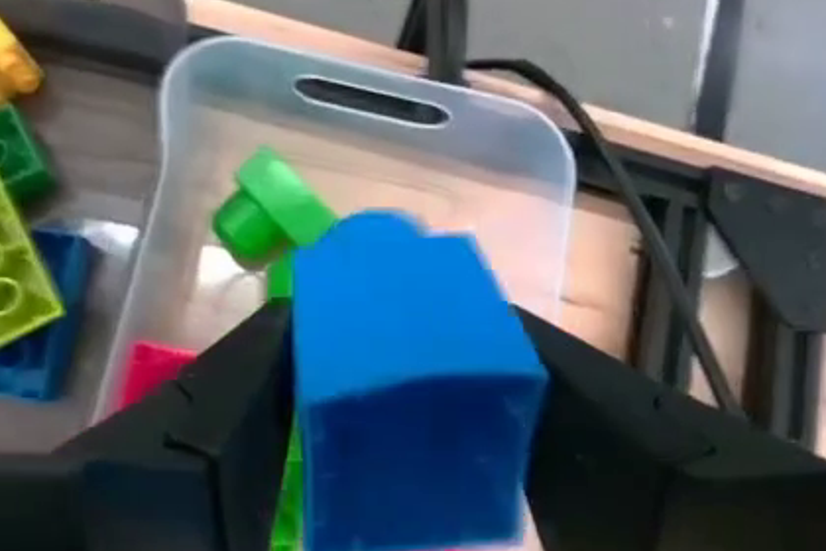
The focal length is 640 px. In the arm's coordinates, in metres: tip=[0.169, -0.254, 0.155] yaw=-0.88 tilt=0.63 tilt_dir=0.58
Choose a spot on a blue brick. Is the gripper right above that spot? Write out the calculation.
Blue brick: pixel (404, 382)
Spot straight below the gripper: (396, 326)
Error right in the picture: about -0.004 m
Error up in the picture: about -0.010 m
Picture right, in the arm's axes = (cos(yaw), sin(yaw)) = (cos(-0.88), sin(-0.88)) = (0.637, -0.771)
Picture up, in the arm's axes = (-sin(yaw), cos(yaw)) = (0.771, 0.637)
Move = error right * picture right + error up * picture up = -0.004 * (0.637, -0.771) + (-0.010) * (0.771, 0.637) = (-0.010, -0.003) m
Target = tip + move = (0.169, -0.254) + (-0.010, -0.003) = (0.159, -0.257) m
Distance to move = sqrt((-0.010)^2 + (-0.003)^2) = 0.010 m
Lined up (within 0.02 m)? 0.010 < 0.02, so yes
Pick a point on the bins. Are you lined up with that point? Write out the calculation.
Bins: pixel (374, 136)
Spot straight below the gripper: (396, 326)
Error right in the picture: about 0.017 m, after correcting for the viewing angle (in raw pixels, the point is left of the landing spot)
Error up in the picture: about 0.095 m
Picture right, in the arm's axes = (cos(yaw), sin(yaw)) = (cos(-0.88), sin(-0.88)) = (0.637, -0.771)
Picture up, in the arm's axes = (-sin(yaw), cos(yaw)) = (0.771, 0.637)
Move = error right * picture right + error up * picture up = 0.017 * (0.637, -0.771) + 0.095 * (0.771, 0.637) = (0.084, 0.047) m
Target = tip + move = (0.169, -0.254) + (0.084, 0.047) = (0.253, -0.207) m
Distance to move = sqrt(0.084^2 + 0.047^2) = 0.096 m
Lined up (within 0.02 m)? 0.096 >= 0.02, so no
